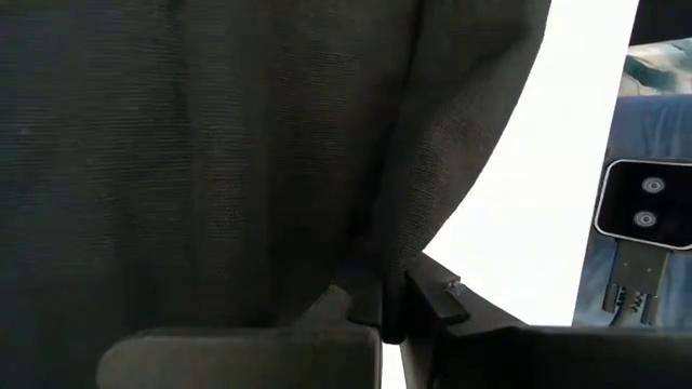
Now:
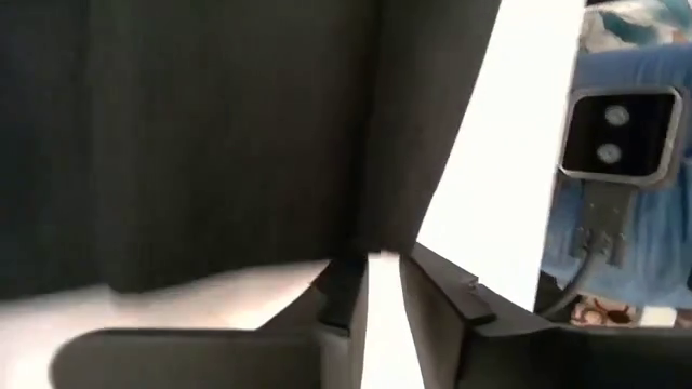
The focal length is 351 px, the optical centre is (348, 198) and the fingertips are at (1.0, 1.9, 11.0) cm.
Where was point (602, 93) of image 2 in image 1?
[636, 160]
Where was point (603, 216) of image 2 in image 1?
[638, 274]
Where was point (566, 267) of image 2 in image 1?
[598, 319]
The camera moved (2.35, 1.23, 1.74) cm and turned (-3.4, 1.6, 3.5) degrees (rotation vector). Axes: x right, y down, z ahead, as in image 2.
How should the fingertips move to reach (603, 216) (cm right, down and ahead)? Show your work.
Match in image 1: (638, 274)
Lens distortion: small
Without the rotation = (638, 274) rotated by (3.4, -1.6, -3.5) degrees = (623, 234)
Disparity in x = 623 - 603 = 20 px
Pixels from centre = 623 - 348 = 275 px
Depth = (focal length · move right - pixels from centre · move ahead) / disparity = (351 · 2.35 - 275 · 1.74) / 20 = (824.85 - 478.5) / 20 = 346.35 / 20 = 17.3 cm
Right of the camera ≈ 12.7 cm
Down from the camera ≈ 0.9 cm
Offset = (right, down, depth) - fingertips = (12.7, 0.9, 17.3) - (1.0, 1.9, 11.0) = (11.7, -1.0, 6.3) cm
Between the fingers? no
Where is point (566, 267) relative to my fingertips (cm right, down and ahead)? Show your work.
Match in image 1: (598, 319)
Lens distortion: small, but the shift is too small to rely on once the turn is undone
Depth ≈ 19.0 cm
Right of the camera = (x - centre x) · depth / focal length = (566 - 348) · 19.0 / 351 = 11.8 cm
Down from the camera = (y - centre y) · depth / focal length = (267 - 198) · 19.0 / 351 = 3.7 cm
Offset = (right, down, depth) - fingertips = (11.8, 3.7, 19.0) - (1.0, 1.9, 11.0) = (10.8, 1.8, 8.0) cm
Between the fingers? no
